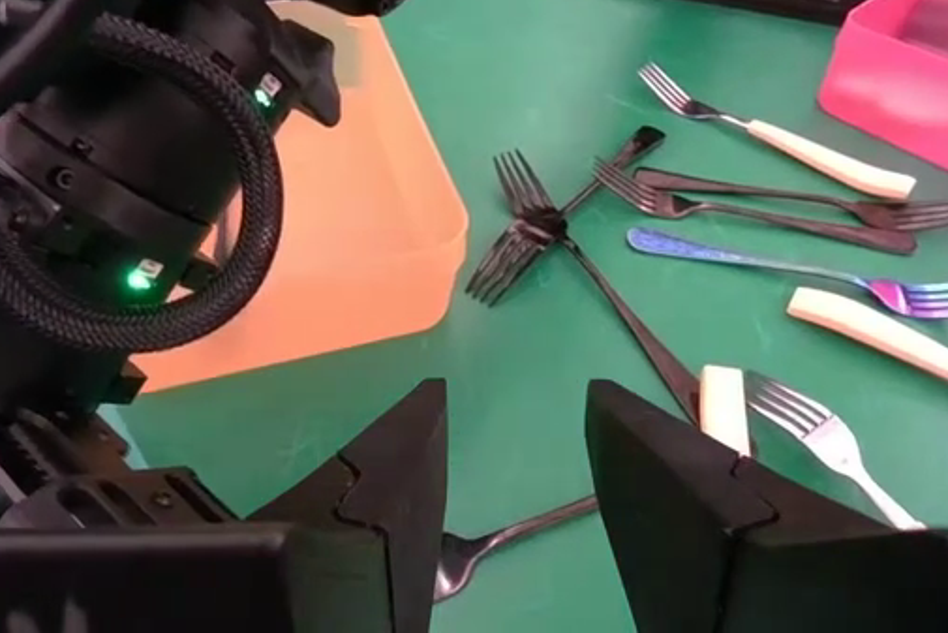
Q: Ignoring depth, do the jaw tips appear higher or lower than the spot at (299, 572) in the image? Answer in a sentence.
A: In the image, the jaw tips appear higher than the spot at (299, 572).
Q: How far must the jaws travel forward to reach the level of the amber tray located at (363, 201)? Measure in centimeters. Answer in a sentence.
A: The axial distance from the jaws to the amber tray located at (363, 201) is 28.1 centimeters.
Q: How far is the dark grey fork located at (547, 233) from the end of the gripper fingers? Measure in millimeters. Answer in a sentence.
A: The dark grey fork located at (547, 233) lies roughly 255 millimeters from the fingertips.
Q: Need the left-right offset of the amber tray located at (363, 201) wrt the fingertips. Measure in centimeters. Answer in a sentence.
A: The horizontal offset in the image from the tool tip to the amber tray located at (363, 201) is 7.3 centimeters left.
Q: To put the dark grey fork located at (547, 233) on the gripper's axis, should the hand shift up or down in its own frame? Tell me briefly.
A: Move the gripper down.
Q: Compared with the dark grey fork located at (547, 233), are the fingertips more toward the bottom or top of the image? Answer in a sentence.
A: The fingertips are nearer the bottom of the image than the dark grey fork located at (547, 233).
